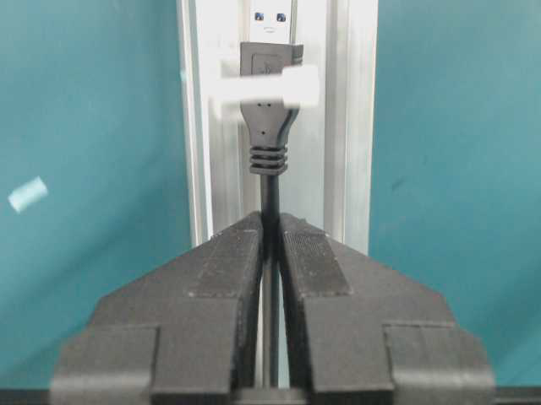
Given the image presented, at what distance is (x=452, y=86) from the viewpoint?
0.726 feet

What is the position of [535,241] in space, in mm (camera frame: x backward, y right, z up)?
(-262, 128, -15)

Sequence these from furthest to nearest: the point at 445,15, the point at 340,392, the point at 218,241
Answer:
1. the point at 445,15
2. the point at 218,241
3. the point at 340,392

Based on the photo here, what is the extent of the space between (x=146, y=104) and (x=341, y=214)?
7.6 cm

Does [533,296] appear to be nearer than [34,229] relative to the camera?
No

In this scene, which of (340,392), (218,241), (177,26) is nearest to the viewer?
(340,392)

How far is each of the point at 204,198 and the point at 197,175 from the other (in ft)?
0.035

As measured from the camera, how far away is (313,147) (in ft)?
0.588

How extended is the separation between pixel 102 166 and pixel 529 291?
8.32 inches

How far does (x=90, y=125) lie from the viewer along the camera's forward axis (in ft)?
0.589

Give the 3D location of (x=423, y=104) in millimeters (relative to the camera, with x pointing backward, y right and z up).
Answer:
(-219, 63, 43)

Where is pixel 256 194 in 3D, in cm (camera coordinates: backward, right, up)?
(-17.9, -0.3, 0.5)

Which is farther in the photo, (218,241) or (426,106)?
(426,106)

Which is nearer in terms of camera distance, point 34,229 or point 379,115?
point 34,229

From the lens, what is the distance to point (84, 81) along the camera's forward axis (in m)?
0.175

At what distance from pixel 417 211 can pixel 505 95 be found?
0.061 metres

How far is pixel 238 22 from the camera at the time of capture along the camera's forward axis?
0.522ft

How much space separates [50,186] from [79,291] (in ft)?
0.128

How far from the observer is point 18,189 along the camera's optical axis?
17.8 cm

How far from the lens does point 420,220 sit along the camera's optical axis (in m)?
0.236

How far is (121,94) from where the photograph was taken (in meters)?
0.180

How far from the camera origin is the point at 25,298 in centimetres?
18.8

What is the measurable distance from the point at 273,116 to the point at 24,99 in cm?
8.0
